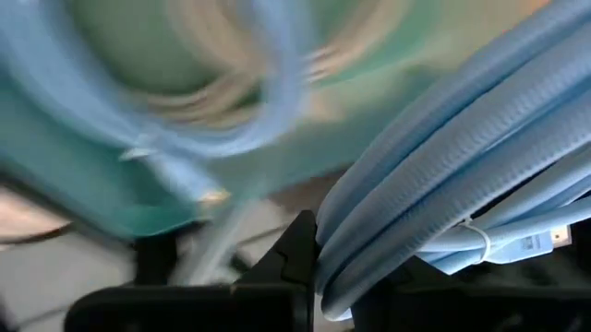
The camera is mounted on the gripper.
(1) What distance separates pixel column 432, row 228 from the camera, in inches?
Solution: About 2.7 inches from the camera.
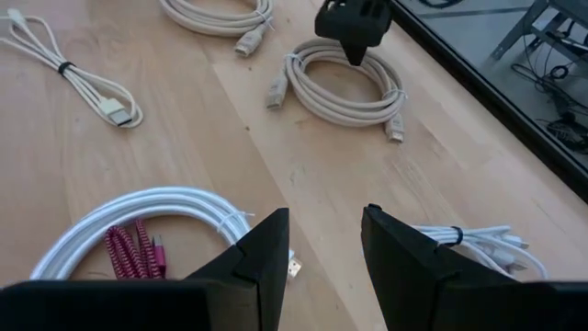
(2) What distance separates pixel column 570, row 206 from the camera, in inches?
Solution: About 12.1 inches from the camera.
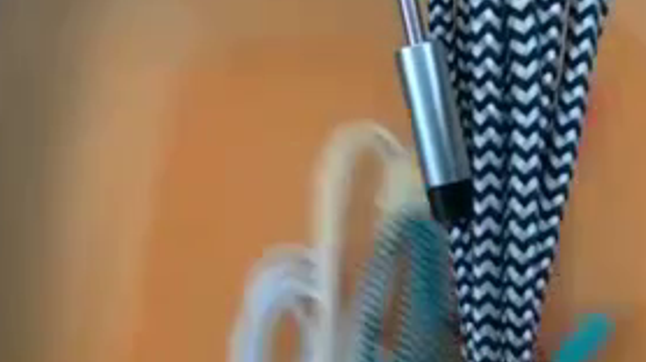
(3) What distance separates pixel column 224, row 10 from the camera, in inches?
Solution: About 11.3 inches from the camera.
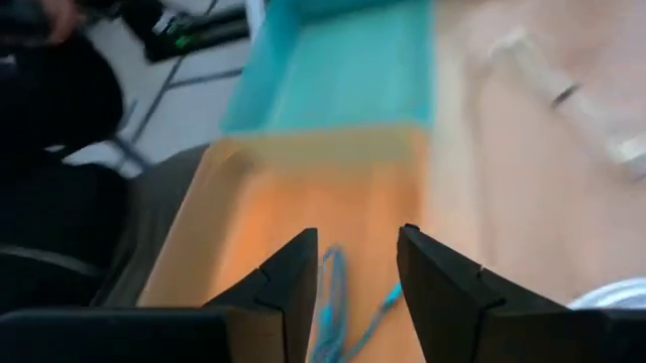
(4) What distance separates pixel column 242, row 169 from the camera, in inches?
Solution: About 12.5 inches from the camera.
